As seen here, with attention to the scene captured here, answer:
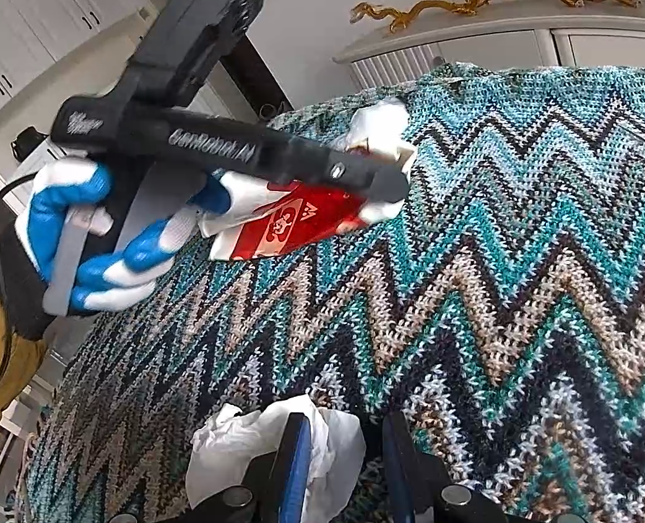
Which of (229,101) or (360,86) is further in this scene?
(229,101)

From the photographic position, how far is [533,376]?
0.100 m

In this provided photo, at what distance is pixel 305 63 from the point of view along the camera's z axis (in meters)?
1.450

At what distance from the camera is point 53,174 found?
0.142 metres

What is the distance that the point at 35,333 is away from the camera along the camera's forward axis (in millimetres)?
184

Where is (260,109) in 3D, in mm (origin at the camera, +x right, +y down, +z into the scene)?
(-463, -1134, 2637)

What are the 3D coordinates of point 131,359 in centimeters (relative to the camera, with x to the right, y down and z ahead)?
(-13.0, 6.1, 22.7)

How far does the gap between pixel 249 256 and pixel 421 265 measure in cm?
11.3

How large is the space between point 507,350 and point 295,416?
7.1 centimetres

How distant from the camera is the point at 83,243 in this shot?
17.4cm

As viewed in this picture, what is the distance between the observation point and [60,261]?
0.575 ft

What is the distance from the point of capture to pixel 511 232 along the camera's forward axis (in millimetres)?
147

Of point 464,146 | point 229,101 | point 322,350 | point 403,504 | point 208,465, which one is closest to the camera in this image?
point 403,504

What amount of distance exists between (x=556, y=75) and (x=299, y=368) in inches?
9.23

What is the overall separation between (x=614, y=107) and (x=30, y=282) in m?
0.367

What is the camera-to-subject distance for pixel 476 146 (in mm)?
207

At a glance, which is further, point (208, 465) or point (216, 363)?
point (216, 363)

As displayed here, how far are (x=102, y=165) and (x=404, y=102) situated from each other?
215 mm

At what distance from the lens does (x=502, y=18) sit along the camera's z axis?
714 mm

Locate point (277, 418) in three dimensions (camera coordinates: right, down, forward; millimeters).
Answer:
(-15, 48, 111)

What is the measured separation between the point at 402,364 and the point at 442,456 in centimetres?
3.8

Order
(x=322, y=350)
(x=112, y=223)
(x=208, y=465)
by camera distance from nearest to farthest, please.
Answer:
(x=208, y=465)
(x=322, y=350)
(x=112, y=223)

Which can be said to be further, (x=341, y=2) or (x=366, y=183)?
(x=341, y=2)
